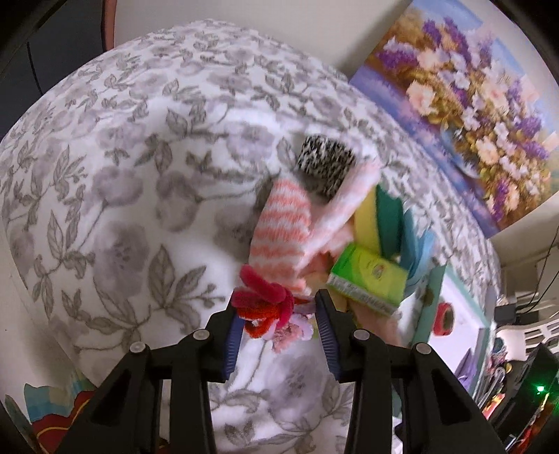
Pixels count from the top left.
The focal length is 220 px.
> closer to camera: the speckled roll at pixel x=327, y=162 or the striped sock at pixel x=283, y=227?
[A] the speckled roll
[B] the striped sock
B
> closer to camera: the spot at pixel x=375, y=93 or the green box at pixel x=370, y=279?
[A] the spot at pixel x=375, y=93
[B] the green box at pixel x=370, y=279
B
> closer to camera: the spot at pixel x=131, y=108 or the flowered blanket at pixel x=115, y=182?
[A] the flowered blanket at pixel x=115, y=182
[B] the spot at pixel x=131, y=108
A
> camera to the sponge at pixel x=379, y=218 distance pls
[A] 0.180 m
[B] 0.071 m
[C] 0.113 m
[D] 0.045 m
A
